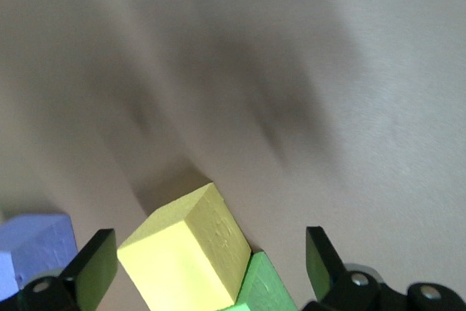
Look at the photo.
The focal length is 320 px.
Q: Along the image's horizontal, which way should someone push the purple block located at (30, 245) to move it toward the yellow block located at (185, 258), right or left?
A: right
Q: After a horizontal flip of the picture, which one should I tell a viewer is the rightmost, the yellow block located at (185, 258) or the purple block located at (30, 245)?
A: the purple block
